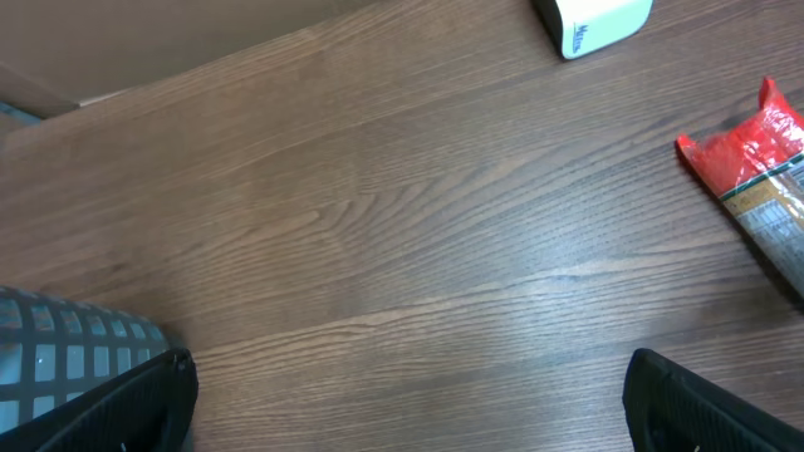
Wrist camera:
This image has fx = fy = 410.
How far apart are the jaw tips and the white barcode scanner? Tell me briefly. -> Around 0.413 m, I'd say.
